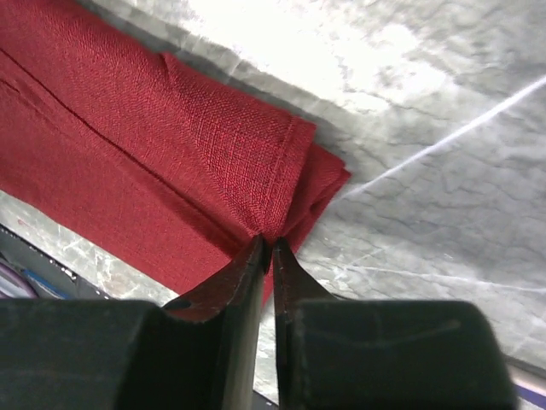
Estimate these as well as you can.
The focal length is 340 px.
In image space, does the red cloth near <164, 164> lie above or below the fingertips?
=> above
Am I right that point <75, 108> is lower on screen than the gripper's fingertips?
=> no
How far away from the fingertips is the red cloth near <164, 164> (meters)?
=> 0.076 meters
